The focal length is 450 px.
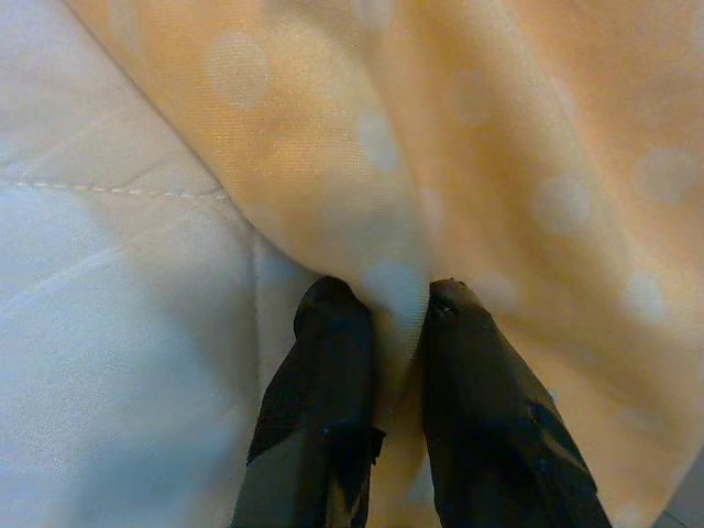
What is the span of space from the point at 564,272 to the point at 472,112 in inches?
1.40

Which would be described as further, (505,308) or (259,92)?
(505,308)

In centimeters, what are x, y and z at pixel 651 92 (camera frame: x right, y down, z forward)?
(5.8, -3.4, 8.7)

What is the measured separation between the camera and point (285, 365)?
0.217 ft

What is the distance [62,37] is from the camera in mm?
81

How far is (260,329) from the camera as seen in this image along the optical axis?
0.290ft

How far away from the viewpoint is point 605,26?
0.275ft

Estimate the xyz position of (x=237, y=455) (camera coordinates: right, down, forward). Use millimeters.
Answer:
(-23, 37, 87)

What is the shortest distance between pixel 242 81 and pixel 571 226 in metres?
0.063

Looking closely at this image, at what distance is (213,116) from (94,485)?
6.7cm

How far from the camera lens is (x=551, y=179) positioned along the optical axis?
8.1 cm

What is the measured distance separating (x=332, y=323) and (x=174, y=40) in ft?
0.175

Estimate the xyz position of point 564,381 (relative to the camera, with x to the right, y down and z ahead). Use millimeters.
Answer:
(46, 26, 99)

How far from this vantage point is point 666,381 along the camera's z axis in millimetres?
93

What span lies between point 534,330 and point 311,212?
0.180 feet

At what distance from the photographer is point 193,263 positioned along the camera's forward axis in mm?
82

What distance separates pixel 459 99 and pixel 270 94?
35mm

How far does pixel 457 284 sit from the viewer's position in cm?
8.0

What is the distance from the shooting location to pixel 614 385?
9.8 centimetres
